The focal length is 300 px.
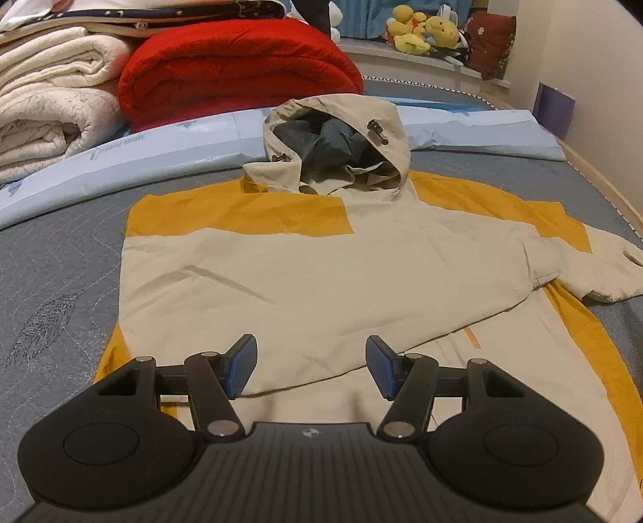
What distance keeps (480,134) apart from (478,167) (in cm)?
19.1

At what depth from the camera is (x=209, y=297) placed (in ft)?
0.928

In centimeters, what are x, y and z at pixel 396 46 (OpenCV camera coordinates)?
(35.2, -94.5, 98.1)

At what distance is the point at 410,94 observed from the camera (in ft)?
2.868

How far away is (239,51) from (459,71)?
1097 mm

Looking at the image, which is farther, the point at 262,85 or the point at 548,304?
the point at 262,85

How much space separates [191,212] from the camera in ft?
1.094

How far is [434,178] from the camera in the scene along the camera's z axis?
0.472 meters

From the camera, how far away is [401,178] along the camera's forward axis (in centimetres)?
39.7

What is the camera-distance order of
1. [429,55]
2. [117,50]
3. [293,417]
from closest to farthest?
[293,417] → [117,50] → [429,55]

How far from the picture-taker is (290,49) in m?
0.500

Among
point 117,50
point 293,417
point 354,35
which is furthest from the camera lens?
point 354,35

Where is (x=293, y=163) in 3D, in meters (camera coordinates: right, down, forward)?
(-0.029, -0.137, 0.376)

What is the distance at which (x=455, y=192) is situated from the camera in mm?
448

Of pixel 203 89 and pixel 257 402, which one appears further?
pixel 203 89

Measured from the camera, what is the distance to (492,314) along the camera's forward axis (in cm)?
29.0

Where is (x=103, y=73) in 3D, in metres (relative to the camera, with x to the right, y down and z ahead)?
(-0.501, -0.458, 0.450)

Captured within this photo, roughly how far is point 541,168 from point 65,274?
109.0 cm

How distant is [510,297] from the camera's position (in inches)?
12.16

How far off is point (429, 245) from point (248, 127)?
1.351ft

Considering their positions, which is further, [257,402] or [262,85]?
[262,85]

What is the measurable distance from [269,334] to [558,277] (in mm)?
401

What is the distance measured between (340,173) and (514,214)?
1.026 feet
